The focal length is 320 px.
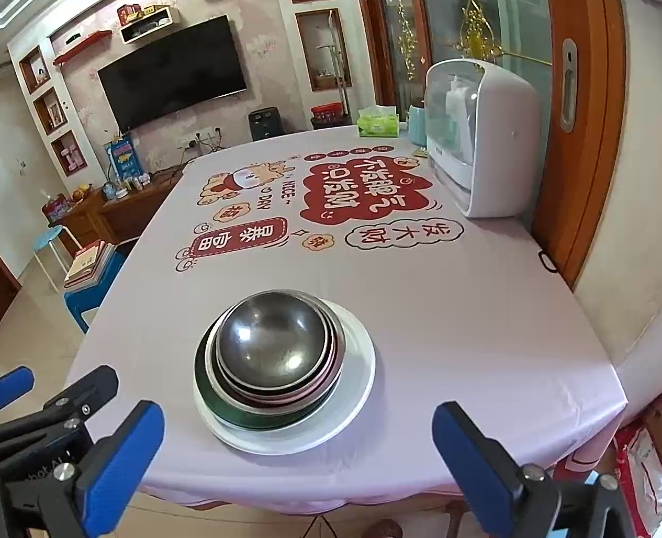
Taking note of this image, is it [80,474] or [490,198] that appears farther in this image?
[490,198]

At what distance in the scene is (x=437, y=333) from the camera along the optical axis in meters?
0.398

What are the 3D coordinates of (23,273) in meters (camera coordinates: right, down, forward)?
(-3.250, -0.090, 2.247)

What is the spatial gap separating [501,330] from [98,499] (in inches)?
17.58

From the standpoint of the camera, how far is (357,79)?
1965 mm

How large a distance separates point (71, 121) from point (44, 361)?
76.14 inches

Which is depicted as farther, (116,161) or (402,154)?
(116,161)

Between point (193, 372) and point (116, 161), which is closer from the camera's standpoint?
point (193, 372)

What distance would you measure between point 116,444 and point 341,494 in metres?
0.268

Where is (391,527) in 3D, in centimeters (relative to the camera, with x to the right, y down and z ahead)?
(20.0, 73.0, 68.9)

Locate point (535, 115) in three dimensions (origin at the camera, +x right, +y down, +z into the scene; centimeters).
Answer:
(35.4, -27.4, 42.4)

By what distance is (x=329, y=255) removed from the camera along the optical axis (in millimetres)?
548

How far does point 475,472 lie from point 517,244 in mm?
539

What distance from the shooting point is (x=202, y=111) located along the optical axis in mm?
2099

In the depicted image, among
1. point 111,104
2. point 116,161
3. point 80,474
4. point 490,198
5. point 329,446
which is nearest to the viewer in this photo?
point 80,474

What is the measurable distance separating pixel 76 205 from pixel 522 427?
9.541 ft

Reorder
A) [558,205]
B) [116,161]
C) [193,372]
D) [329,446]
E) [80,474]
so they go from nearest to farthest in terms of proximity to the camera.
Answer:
[80,474]
[329,446]
[193,372]
[558,205]
[116,161]

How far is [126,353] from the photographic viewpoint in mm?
431

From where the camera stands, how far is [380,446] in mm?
295

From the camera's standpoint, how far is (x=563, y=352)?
1.119ft

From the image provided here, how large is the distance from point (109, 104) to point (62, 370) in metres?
2.039

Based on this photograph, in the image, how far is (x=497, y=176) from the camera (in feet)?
1.641

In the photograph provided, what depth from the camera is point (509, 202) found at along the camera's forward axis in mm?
537
